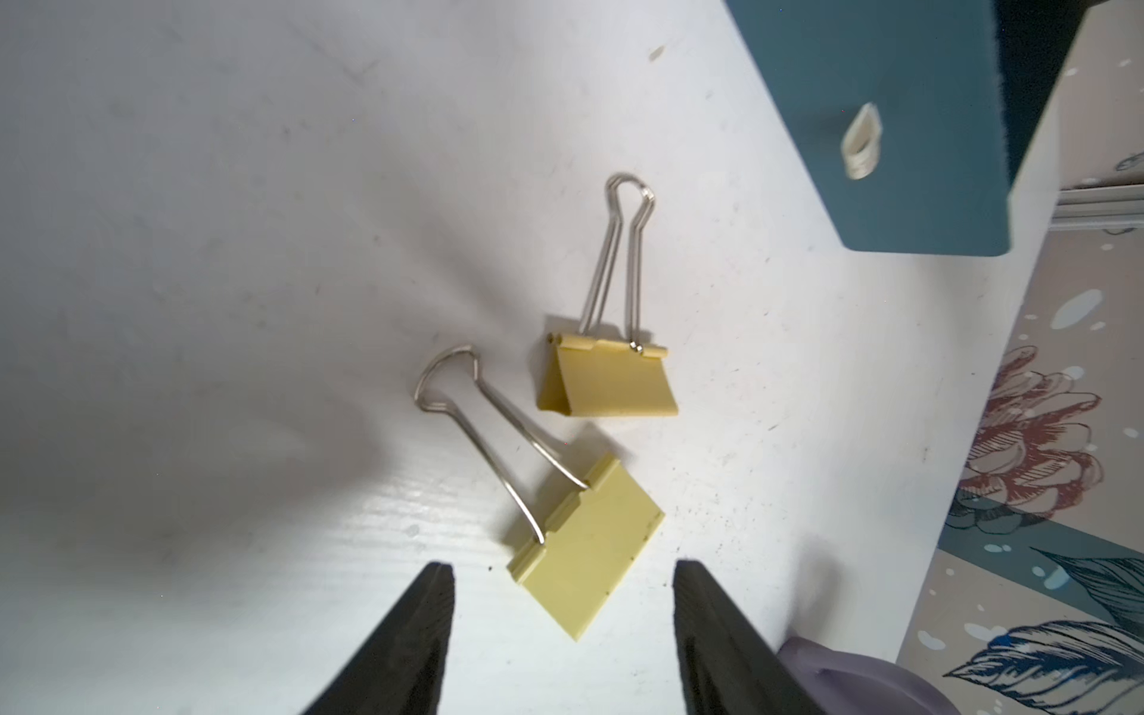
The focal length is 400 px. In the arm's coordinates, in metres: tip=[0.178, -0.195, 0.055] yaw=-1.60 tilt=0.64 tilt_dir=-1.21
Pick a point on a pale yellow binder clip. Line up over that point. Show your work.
Pale yellow binder clip: at (569, 567)
Where the gripper would land: (483, 482)
Offset right in the image ~ 0.021 m
Offset up in the image ~ -0.027 m
Image right, in the arm's axes = (cos(yaw), sin(yaw)) = (cos(-1.60), sin(-1.60)) = (-0.029, -1.000)
Image up, in the arm's axes = (-sin(yaw), cos(yaw)) = (1.000, -0.029)
Move = offset right * image right + offset up * image up = 0.021 * (-0.029, -1.000) + (-0.027) * (1.000, -0.029) = (-0.028, -0.020) m
Goal = tip + move = (0.178, -0.195) + (-0.028, -0.020) = (0.150, -0.215) m
Distance to move = sqrt((-0.028)**2 + (-0.020)**2) = 0.034 m
Lined up before moving (within 0.02 m)? 0.034 >= 0.02, so no
